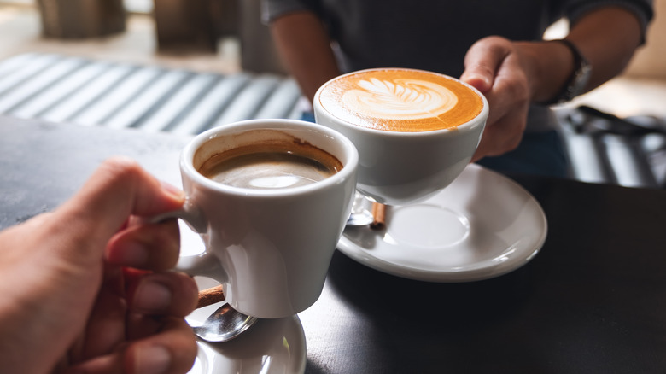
length estimate for the white saucer at pixel x=455, y=232	132 mm
width (the white espresso cup at pixel x=266, y=213)	84 mm
max dimension of the cup rim at pixel x=269, y=125	81 mm
